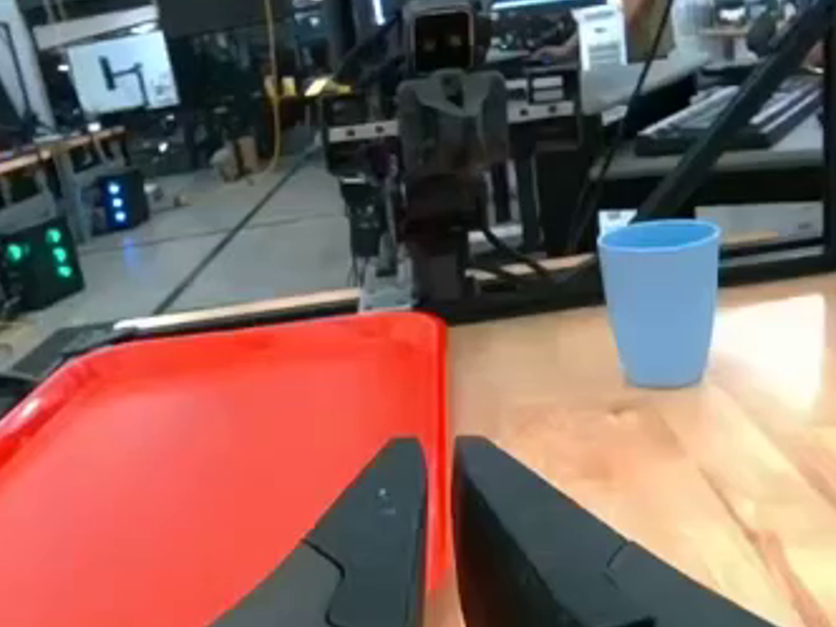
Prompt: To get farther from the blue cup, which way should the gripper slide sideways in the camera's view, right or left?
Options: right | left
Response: left

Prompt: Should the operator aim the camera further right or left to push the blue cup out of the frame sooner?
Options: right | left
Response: left

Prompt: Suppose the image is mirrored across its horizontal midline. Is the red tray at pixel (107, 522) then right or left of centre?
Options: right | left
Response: left

